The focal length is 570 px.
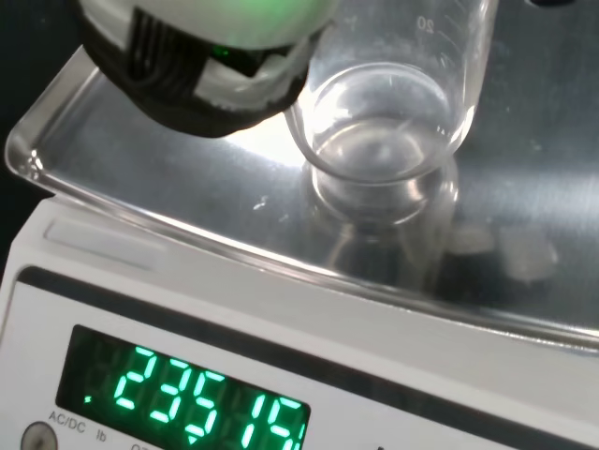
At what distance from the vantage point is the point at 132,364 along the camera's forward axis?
0.553 feet

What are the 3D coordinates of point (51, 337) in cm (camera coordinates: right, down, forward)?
(-7.7, 3.4, 17.6)

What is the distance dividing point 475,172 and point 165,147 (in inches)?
3.57

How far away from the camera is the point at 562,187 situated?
151mm

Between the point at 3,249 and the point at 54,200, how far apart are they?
0.080m

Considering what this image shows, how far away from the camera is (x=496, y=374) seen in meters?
0.143

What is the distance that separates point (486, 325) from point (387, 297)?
24 millimetres

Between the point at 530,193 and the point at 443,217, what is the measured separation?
0.94 inches

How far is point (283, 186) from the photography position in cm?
16.1

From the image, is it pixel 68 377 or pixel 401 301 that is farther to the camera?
pixel 68 377

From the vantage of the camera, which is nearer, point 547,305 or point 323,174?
point 547,305

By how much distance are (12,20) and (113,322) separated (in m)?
0.243

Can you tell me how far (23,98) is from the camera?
0.981 feet

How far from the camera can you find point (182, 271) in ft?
0.552

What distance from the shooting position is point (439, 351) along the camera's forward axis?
147mm

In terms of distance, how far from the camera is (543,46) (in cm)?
17.6

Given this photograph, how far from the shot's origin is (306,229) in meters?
0.153

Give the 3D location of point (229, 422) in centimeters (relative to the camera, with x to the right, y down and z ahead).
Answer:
(-2.0, 5.5, 16.0)

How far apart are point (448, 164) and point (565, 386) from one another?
6.4 cm

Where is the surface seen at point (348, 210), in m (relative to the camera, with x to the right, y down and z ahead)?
(0.013, -0.004, 0.155)

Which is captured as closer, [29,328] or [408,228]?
[408,228]
